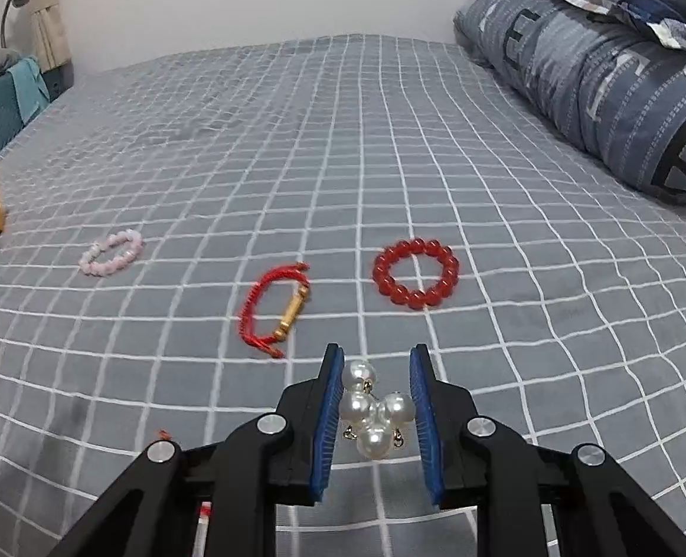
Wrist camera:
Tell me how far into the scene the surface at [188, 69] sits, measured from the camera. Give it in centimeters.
87.0 cm
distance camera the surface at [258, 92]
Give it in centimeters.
73.9 cm
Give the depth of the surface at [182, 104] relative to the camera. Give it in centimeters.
73.0 cm
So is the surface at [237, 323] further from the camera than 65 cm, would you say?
No
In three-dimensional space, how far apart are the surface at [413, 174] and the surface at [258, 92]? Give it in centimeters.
51.1 cm
